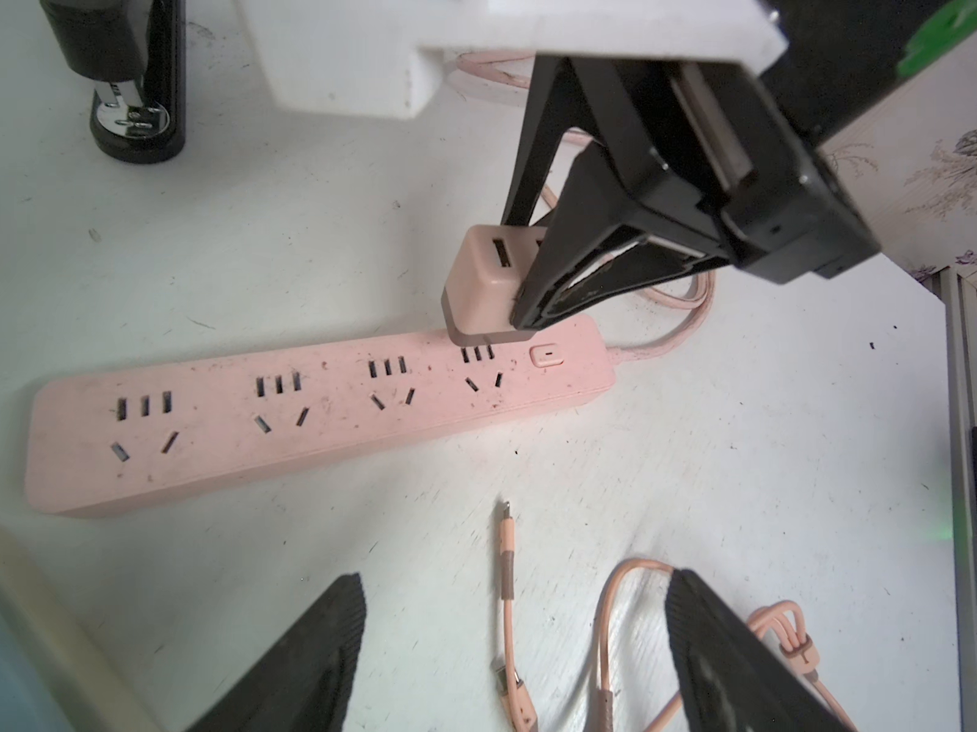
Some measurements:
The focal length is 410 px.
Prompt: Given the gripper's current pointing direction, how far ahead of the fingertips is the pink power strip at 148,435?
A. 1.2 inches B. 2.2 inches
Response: B

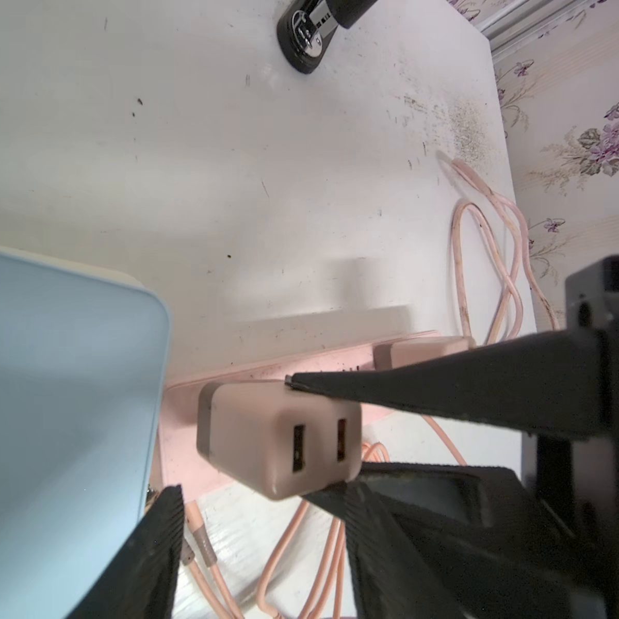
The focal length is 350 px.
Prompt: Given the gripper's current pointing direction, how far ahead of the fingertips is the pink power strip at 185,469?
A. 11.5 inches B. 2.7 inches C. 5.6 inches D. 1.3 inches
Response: D

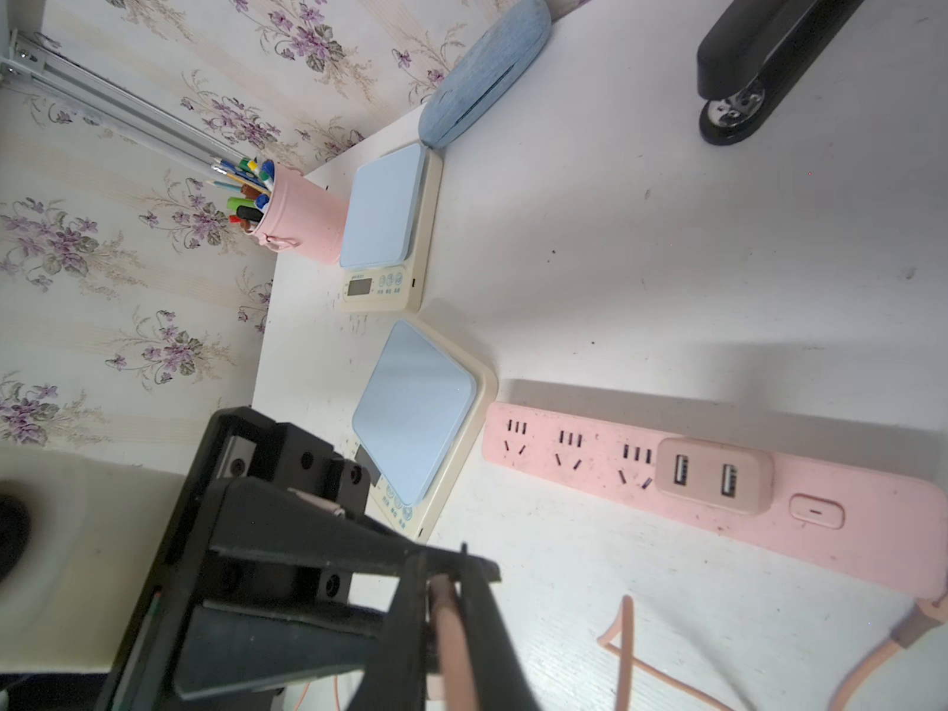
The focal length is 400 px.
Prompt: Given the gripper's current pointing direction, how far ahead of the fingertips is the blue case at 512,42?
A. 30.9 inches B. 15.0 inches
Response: B

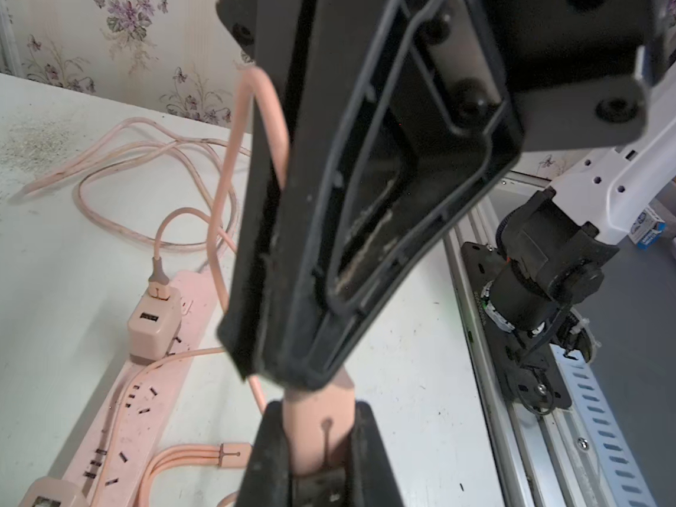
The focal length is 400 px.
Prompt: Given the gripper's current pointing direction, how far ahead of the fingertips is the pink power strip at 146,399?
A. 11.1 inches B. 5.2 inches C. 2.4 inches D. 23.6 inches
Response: B

